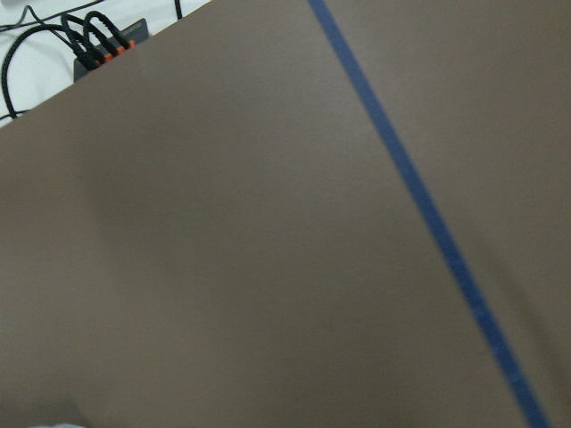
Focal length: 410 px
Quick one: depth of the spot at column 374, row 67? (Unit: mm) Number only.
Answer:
279
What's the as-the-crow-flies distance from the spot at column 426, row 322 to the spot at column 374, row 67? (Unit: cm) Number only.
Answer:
16.9
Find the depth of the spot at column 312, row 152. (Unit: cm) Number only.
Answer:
27.8
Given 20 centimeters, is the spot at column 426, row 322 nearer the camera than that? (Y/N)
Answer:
N
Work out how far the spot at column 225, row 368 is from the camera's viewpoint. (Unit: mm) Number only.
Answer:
261
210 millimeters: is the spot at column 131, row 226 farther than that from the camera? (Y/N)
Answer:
Y
